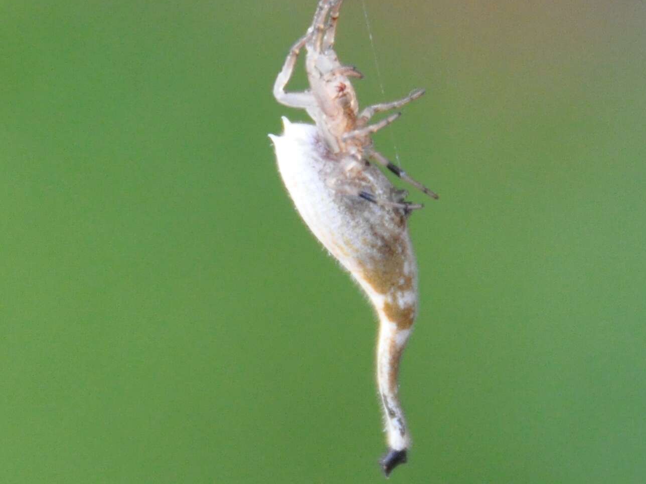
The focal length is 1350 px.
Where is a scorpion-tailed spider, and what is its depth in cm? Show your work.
Location: (354, 197)
Edge pixels: (318, 4), (405, 460)
Apparent size = √((405 − 318)² + (460 − 4)²) = 464 px
Real size ≈ 1.7 cm
Depth = focal length × real size / apparent size = 1350 × 1.7 / 464 = 4.9 cm
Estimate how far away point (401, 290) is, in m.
0.049
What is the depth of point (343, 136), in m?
0.050
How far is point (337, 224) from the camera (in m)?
0.049
